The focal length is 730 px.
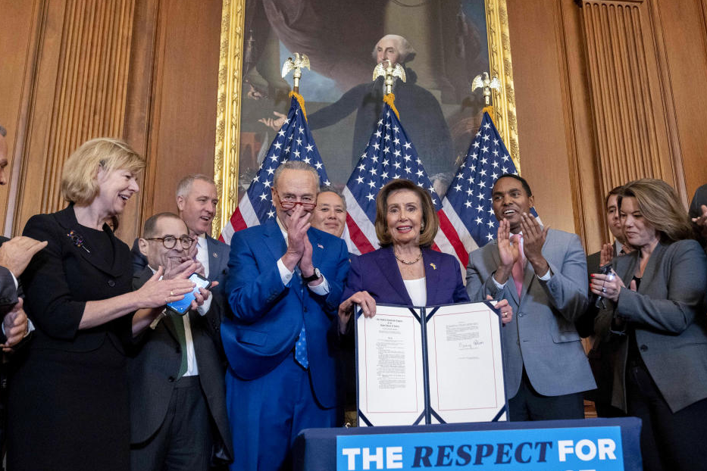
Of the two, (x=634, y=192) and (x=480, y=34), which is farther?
(x=480, y=34)

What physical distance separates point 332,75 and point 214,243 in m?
1.97

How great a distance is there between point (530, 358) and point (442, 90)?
274 cm

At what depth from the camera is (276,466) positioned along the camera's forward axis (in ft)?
9.17

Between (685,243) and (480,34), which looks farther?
(480,34)

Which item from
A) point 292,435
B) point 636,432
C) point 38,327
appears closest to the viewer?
point 636,432

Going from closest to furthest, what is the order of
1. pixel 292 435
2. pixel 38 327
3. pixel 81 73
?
pixel 38 327 < pixel 292 435 < pixel 81 73

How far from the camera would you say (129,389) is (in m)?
2.80

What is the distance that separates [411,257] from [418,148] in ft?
7.19

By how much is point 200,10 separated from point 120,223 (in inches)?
65.8

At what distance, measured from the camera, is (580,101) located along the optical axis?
5.37m

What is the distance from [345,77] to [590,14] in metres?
1.96

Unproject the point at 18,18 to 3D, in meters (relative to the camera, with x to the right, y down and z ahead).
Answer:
(-2.30, -1.50, 5.09)

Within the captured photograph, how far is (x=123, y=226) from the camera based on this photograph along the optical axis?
478 cm

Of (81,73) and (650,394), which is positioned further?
(81,73)

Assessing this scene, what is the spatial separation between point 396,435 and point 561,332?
55.0 inches

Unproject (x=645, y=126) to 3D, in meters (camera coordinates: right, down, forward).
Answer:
(2.14, -0.79, 5.26)

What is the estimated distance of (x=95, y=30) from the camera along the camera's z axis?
200 inches

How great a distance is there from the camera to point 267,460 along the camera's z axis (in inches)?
110

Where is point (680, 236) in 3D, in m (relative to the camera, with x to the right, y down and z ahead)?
(1.39, 0.00, 3.06)

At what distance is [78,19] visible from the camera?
5.09 m

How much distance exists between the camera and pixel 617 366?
2960 millimetres

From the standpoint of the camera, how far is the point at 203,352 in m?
2.97
